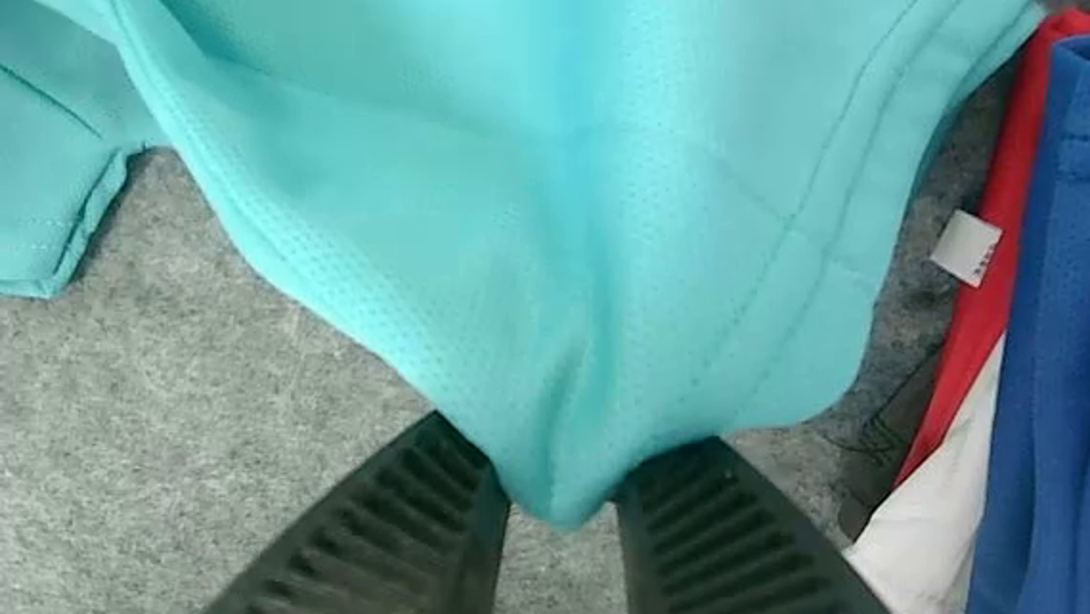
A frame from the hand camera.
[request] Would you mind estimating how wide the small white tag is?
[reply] 1.2cm
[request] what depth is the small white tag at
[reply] 20.6cm
